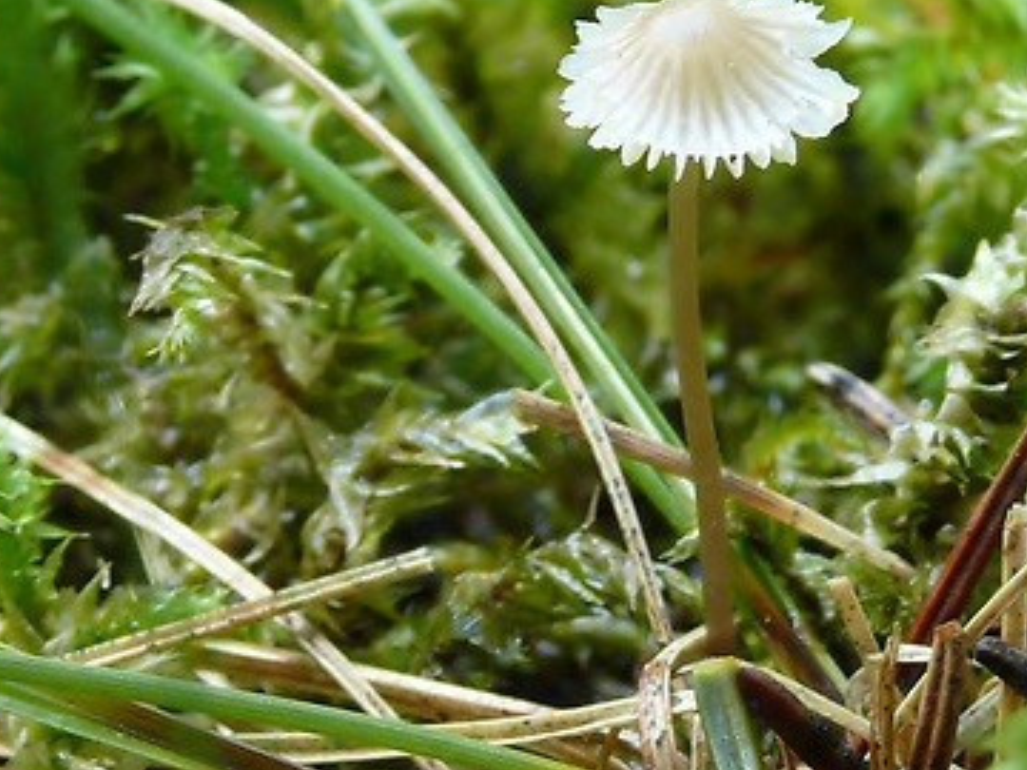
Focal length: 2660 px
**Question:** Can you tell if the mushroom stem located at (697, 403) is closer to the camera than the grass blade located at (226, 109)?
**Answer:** Yep.

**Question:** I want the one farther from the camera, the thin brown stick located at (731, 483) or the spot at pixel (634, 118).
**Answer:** The thin brown stick located at (731, 483).

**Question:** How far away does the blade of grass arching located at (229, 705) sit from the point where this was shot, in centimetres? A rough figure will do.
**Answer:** About 12 centimetres.

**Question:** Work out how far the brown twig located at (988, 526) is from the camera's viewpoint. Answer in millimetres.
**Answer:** About 126 millimetres.

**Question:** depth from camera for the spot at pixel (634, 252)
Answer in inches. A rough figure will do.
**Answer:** About 7 inches.

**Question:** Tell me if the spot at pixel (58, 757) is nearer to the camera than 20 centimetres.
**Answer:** Yep.

